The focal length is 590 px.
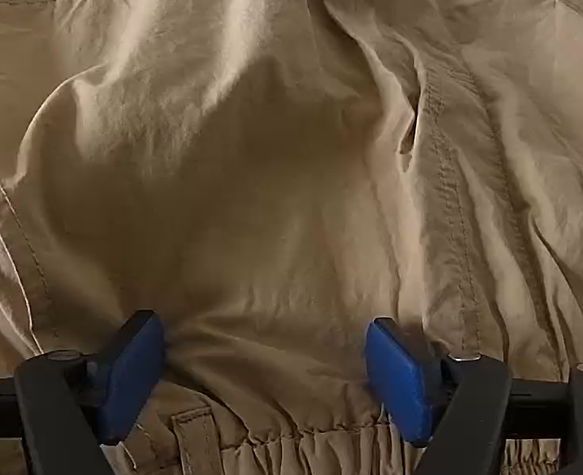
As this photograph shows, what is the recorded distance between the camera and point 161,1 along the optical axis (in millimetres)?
198

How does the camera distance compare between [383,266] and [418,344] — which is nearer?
[418,344]

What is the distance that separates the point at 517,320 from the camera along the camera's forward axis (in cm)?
16.4

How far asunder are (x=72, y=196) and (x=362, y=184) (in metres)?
0.088

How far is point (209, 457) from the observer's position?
14.5 cm

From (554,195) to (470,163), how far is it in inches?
1.26

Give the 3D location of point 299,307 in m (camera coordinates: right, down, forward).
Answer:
(0.002, 0.020, 0.165)

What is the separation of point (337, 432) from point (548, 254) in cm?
8.6

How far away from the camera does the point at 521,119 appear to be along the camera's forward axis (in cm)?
20.8

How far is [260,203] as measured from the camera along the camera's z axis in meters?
0.177

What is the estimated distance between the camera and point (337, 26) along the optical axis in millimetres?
208

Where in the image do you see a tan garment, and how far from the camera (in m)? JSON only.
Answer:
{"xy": [261, 79], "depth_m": 0.178}

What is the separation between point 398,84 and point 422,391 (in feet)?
0.388

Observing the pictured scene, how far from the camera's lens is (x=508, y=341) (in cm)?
16.3

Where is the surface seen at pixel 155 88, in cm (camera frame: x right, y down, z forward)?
(-4.1, -4.4, 17.0)

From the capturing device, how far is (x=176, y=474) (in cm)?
14.1
